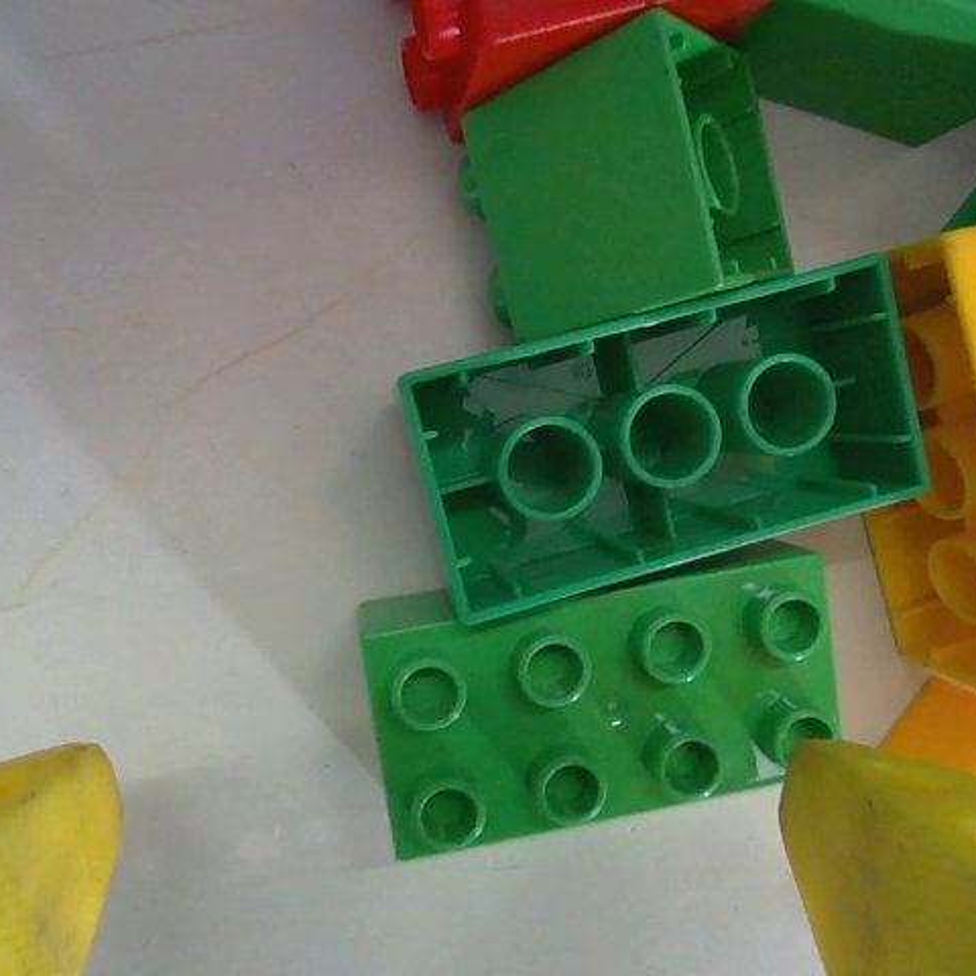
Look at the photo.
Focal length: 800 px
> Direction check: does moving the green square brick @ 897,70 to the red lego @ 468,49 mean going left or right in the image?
left
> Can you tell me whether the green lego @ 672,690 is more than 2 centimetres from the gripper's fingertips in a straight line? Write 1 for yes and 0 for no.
1
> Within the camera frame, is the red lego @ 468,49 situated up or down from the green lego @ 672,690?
up
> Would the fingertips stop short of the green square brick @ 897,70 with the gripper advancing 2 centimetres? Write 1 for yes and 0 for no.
1
